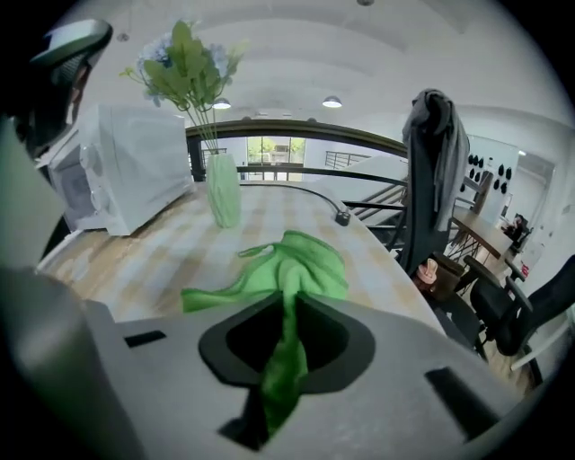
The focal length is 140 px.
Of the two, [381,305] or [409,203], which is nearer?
[381,305]

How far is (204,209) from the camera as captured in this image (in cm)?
29.6

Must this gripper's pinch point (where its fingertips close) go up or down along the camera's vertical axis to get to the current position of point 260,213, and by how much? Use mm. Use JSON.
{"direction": "up", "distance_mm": 80}

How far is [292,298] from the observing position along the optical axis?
0.333 feet

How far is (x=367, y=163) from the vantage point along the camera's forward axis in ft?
6.708

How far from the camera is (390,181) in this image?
73.1 cm

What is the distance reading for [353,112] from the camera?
3600 mm

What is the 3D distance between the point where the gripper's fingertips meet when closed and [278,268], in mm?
20

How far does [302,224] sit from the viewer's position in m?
0.261

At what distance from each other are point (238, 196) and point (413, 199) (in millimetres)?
408

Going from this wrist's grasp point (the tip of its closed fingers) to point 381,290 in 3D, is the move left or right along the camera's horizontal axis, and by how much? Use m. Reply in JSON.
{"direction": "right", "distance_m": 0.118}

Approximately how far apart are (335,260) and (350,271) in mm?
52

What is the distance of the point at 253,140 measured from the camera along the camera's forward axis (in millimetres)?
5571

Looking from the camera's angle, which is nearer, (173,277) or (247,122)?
(173,277)

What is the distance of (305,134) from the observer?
0.581m

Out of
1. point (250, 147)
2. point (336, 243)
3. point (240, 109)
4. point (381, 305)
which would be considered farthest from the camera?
point (250, 147)

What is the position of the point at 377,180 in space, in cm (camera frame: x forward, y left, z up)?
(71.9, -54.5, 27.8)

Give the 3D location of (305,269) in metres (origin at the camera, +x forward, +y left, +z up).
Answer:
(0.118, -0.015, -0.040)

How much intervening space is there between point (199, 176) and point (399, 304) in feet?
2.882

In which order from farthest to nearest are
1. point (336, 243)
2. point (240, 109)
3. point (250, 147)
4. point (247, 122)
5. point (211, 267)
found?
point (250, 147) > point (240, 109) > point (247, 122) > point (336, 243) > point (211, 267)

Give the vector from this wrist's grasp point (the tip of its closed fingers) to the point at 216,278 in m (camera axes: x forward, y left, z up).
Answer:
(0.034, 0.079, -0.009)

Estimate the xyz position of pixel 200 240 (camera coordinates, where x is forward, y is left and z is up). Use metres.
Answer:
(0.198, 0.145, -0.025)

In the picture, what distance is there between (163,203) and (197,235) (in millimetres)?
174

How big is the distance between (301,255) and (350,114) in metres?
5.832

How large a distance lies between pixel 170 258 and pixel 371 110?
5180 millimetres

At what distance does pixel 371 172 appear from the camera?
6.770 ft

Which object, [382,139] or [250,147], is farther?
[250,147]
